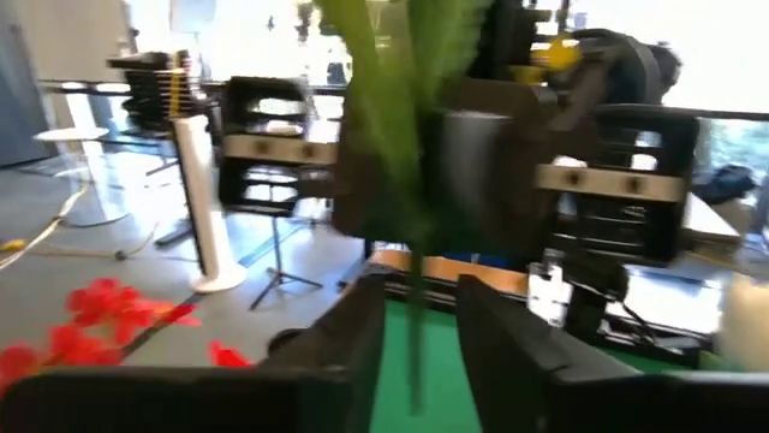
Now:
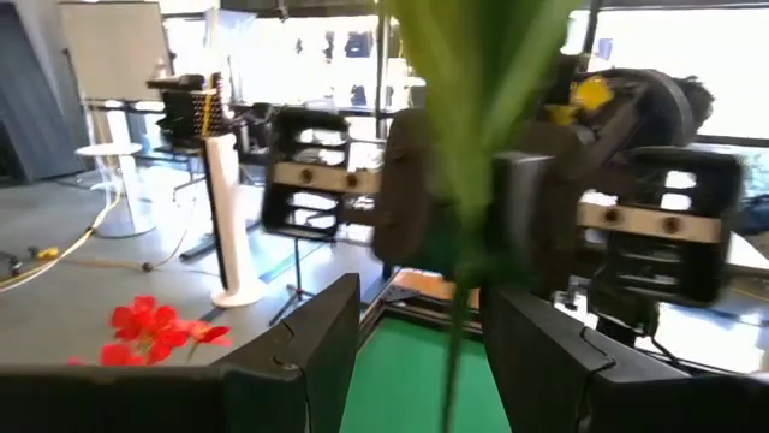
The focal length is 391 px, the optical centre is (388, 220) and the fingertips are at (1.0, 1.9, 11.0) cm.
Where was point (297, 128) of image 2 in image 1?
[250, 97]
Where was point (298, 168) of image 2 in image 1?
[251, 140]
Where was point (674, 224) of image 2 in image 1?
[637, 184]
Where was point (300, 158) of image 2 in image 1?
[254, 129]
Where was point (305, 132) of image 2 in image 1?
[260, 103]
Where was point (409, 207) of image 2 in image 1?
[365, 176]
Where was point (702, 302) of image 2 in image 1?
[662, 262]
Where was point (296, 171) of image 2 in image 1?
[249, 143]
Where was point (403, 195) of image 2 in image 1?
[358, 163]
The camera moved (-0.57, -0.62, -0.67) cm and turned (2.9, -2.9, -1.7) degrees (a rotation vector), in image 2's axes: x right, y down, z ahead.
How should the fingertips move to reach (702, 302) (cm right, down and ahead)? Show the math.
In image 1: (662, 262)
Lens distortion: small, but the point shifts too little to triangulate reliably
Depth by eye: about 13.9 cm
Right of the camera: about 11.3 cm
Down from the camera: about 3.0 cm
Offset = (right, down, depth) - fingertips = (11.3, 3.0, 13.9) - (1.0, 1.9, 11.0) = (10.3, 1.1, 2.9) cm
Between the fingers? no
